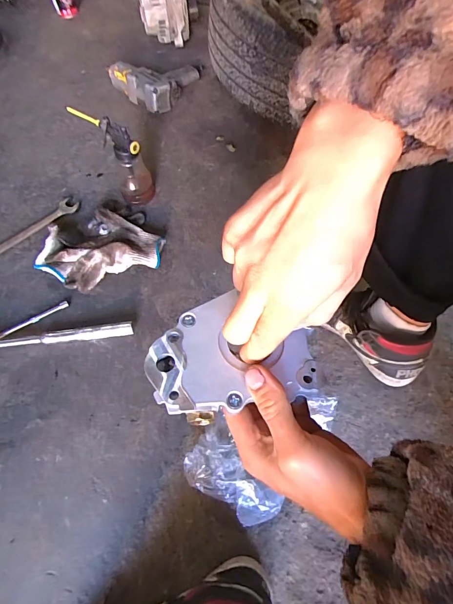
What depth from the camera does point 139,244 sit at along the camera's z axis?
630mm

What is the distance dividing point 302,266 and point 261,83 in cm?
77.4

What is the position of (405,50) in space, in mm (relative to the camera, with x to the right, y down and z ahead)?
(77, -108, 145)

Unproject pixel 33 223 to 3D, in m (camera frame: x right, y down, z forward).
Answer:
(-0.381, -0.156, 0.666)

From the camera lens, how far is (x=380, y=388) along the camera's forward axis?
0.60 m

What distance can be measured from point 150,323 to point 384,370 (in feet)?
1.34

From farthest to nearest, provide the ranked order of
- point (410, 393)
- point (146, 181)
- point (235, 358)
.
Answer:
point (146, 181) > point (410, 393) > point (235, 358)

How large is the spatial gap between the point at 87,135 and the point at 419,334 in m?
0.81

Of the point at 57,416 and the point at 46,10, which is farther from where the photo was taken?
the point at 46,10

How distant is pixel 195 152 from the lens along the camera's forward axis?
0.79 m

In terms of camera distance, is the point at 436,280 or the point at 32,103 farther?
the point at 32,103

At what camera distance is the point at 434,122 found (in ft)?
0.48

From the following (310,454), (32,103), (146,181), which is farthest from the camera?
(32,103)

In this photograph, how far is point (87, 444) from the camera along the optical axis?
1.625 ft

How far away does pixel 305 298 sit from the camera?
204 millimetres

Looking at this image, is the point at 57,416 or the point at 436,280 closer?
the point at 436,280

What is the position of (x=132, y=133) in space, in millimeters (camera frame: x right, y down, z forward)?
(-225, -404, 809)

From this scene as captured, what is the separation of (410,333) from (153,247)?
45.3 centimetres

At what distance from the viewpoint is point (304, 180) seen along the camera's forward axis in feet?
0.63

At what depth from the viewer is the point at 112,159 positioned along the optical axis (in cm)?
75.6

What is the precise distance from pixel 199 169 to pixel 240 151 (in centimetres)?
14.1

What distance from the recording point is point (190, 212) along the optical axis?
714 millimetres

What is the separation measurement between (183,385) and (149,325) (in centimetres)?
35.5
